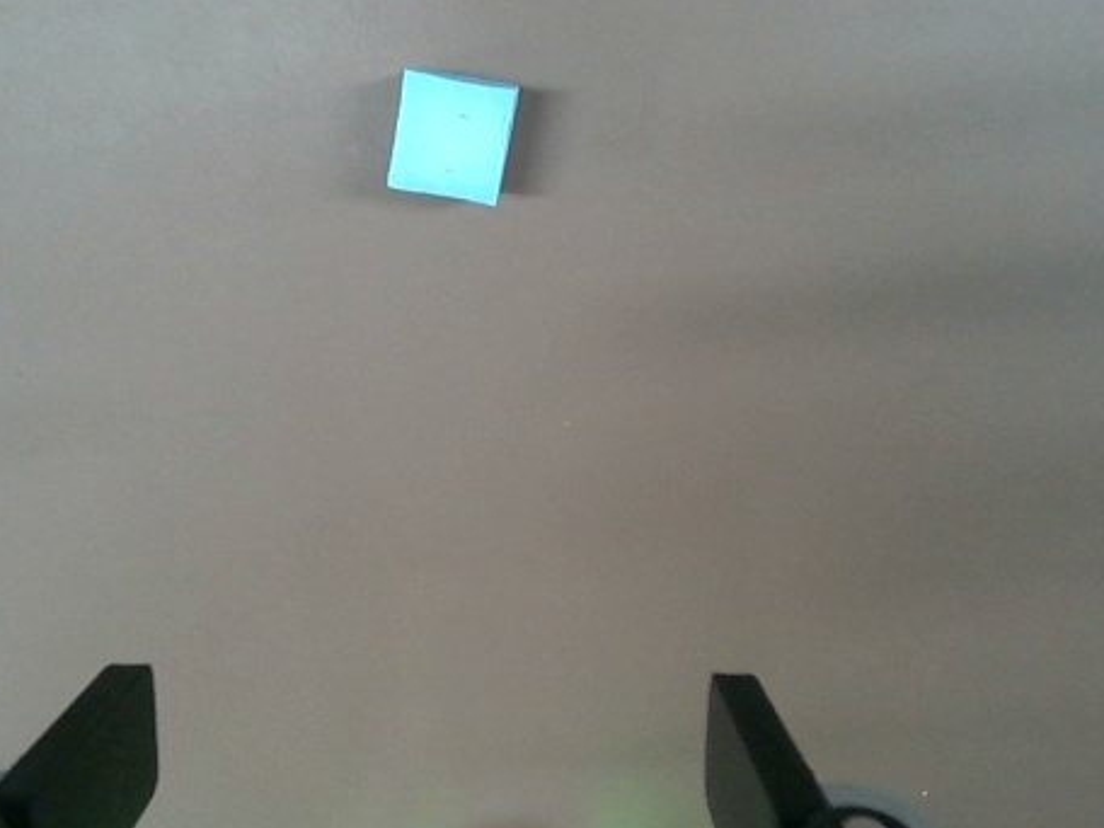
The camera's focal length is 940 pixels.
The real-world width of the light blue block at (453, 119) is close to 5.8 cm.
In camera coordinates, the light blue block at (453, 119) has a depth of 48.4 cm.
